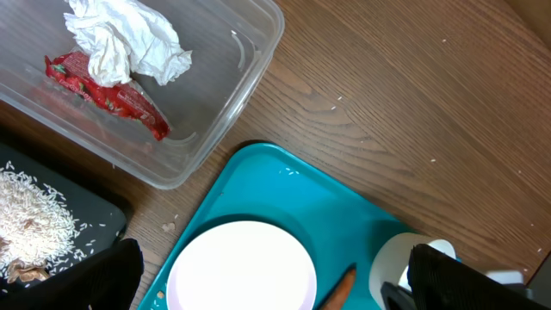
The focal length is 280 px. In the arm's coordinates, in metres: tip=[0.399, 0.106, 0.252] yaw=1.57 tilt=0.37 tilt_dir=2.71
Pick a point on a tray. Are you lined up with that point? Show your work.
Tray: at (270, 189)
Going straight down, the gripper lands at: (241, 158)
Gap right in the picture ≈ 0.037 m
Gap up in the picture ≈ -0.041 m
Picture right, in the arm's axes = (cos(yaw), sin(yaw)) = (cos(1.57), sin(1.57)) = (0.001, 1.000)
Picture up, in the arm's axes = (-sin(yaw), cos(yaw)) = (-1.000, 0.001)
Move = gap right × picture right + gap up × picture up = 0.037 × (0.001, 1.000) + (-0.041) × (-1.000, 0.001) = (0.041, 0.037) m
Goal = tip + move = (0.399, 0.106) + (0.041, 0.037) = (0.440, 0.143) m
Length of the move = √(0.041² + 0.037²) = 0.055 m
Lined up (within 0.02 m)? 0.055 ≥ 0.02, so no
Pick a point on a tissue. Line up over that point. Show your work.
Tissue: at (125, 34)
Going straight down, the gripper lands at: (241, 158)
Gap right in the picture ≈ -0.115 m
Gap up in the picture ≈ 0.128 m
Picture right, in the arm's axes = (cos(yaw), sin(yaw)) = (cos(1.57), sin(1.57)) = (0.001, 1.000)
Picture up, in the arm's axes = (-sin(yaw), cos(yaw)) = (-1.000, 0.001)
Move = gap right × picture right + gap up × picture up = -0.115 × (0.001, 1.000) + 0.128 × (-1.000, 0.001) = (-0.128, -0.115) m
Goal = tip + move = (0.399, 0.106) + (-0.128, -0.115) = (0.271, -0.009) m
Length of the move = √((-0.128)² + (-0.115)²) = 0.172 m
Lined up already (within 0.02 m)? 0.172 ≥ 0.02, so no
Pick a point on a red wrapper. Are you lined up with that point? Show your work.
Red wrapper: at (119, 99)
Going straight down, the gripper lands at: (241, 158)
Gap right in the picture ≈ -0.127 m
Gap up in the picture ≈ 0.066 m
Picture right, in the arm's axes = (cos(yaw), sin(yaw)) = (cos(1.57), sin(1.57)) = (0.001, 1.000)
Picture up, in the arm's axes = (-sin(yaw), cos(yaw)) = (-1.000, 0.001)
Move = gap right × picture right + gap up × picture up = -0.127 × (0.001, 1.000) + 0.066 × (-1.000, 0.001) = (-0.066, -0.127) m
Goal = tip + move = (0.399, 0.106) + (-0.066, -0.127) = (0.333, -0.021) m
Length of the move = √((-0.066)² + (-0.127)²) = 0.143 m
Lined up (within 0.02 m)? 0.143 ≥ 0.02, so no
